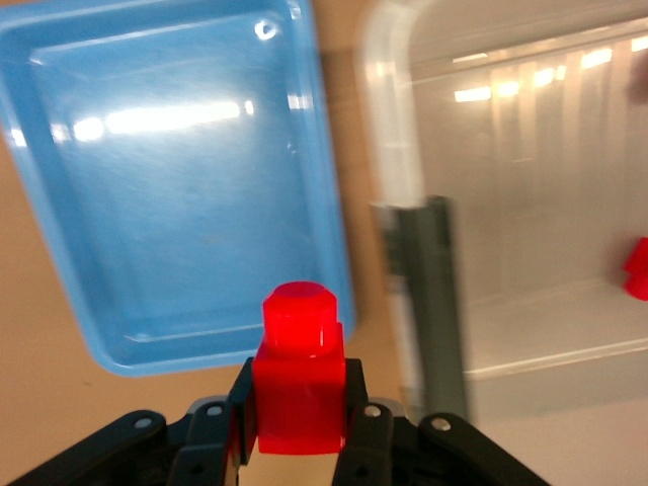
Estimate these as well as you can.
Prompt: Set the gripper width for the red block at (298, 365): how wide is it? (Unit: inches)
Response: 1.2 inches

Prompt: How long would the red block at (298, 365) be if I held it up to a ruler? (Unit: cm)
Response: 6.0 centimeters

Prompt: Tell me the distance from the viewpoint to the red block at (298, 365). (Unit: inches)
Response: 5.2 inches

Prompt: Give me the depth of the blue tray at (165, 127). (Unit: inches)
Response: 13.5 inches

